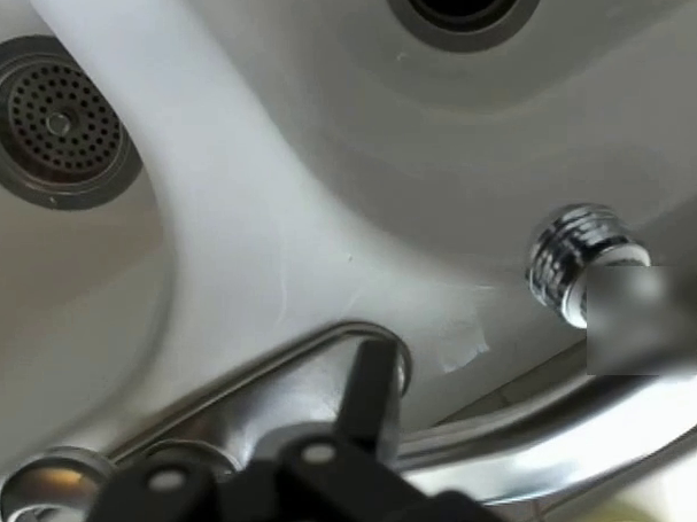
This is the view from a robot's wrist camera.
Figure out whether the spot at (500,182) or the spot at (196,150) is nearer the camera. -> spot at (196,150)
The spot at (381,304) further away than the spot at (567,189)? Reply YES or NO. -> NO
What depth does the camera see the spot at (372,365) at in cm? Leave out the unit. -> 14.5
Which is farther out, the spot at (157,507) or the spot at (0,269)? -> spot at (0,269)
